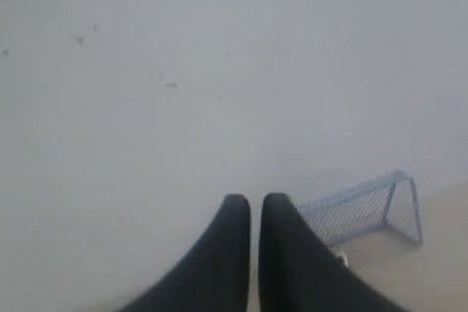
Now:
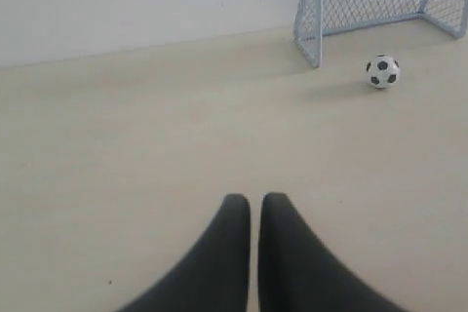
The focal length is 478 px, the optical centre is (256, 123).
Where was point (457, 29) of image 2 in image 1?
[416, 237]
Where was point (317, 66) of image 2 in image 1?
hidden
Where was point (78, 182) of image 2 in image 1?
out of view
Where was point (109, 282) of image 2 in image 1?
out of view
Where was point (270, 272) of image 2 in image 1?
on the gripper
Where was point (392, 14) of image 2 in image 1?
[361, 226]
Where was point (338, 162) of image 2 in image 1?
out of view
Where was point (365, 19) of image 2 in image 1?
[340, 235]
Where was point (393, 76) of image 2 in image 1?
hidden
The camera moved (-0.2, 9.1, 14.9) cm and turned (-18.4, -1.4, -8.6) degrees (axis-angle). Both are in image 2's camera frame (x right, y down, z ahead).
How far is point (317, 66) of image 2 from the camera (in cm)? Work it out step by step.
In image 1: hidden, so can't triangulate
Estimated depth ≈ 58.4 cm
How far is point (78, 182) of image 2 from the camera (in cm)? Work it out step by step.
In image 1: out of view, so can't triangulate
Estimated depth ≈ 43.4 cm
